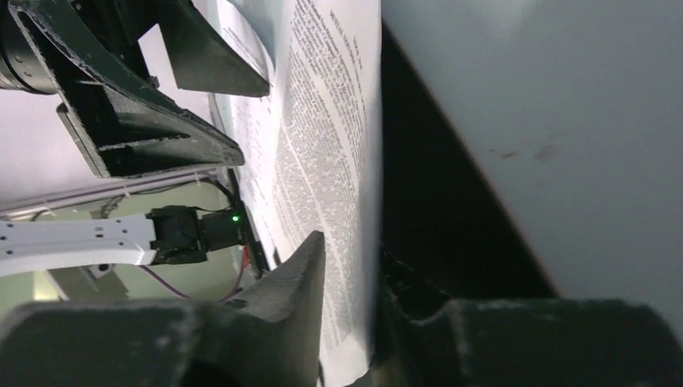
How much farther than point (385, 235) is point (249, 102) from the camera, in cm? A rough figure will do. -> 22 cm
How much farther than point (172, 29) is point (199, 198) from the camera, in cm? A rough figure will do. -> 69 cm
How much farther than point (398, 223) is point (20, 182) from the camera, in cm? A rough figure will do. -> 59 cm
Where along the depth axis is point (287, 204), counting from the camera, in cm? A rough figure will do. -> 30 cm
